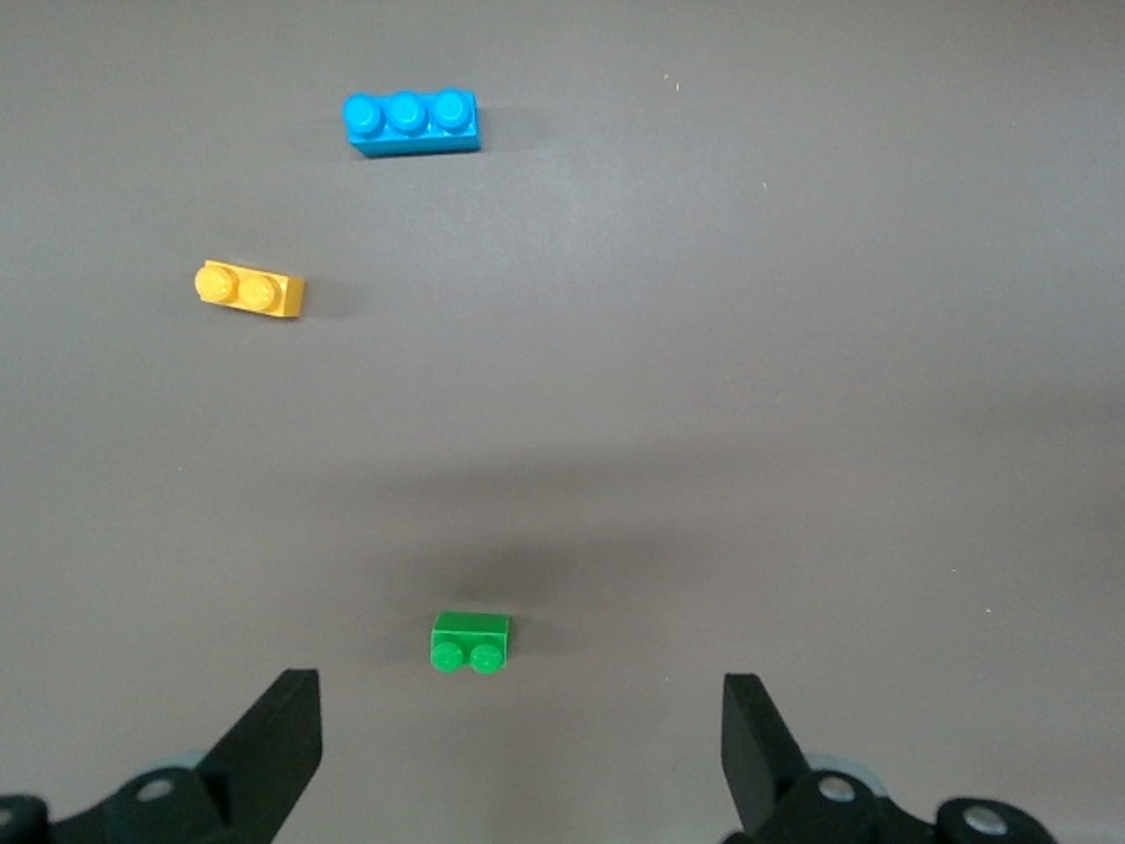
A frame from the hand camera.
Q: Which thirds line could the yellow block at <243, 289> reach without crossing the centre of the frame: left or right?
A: left
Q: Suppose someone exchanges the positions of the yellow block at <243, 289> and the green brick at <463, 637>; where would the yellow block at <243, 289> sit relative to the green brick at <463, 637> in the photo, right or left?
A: right
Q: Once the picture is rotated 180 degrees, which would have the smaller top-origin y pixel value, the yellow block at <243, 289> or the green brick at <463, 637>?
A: the green brick
